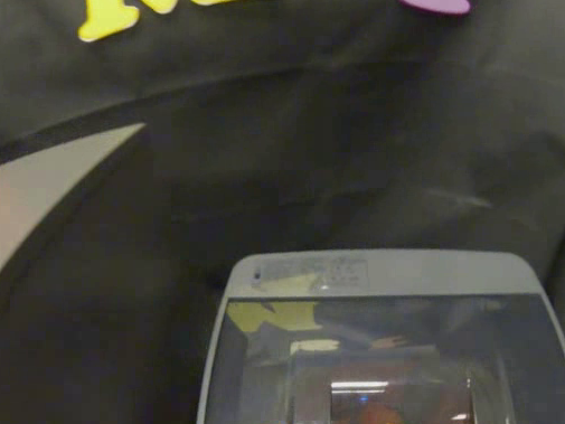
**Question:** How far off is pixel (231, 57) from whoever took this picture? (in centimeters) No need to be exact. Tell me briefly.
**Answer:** From the lens, pixel (231, 57) is about 57 cm away.

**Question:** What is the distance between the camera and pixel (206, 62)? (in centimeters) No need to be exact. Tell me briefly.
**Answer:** In this image, the depth of pixel (206, 62) is roughly 57 cm.

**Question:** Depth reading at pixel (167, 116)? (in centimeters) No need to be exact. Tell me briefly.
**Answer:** Relative to the camera, pixel (167, 116) sits at a depth of 64 cm.

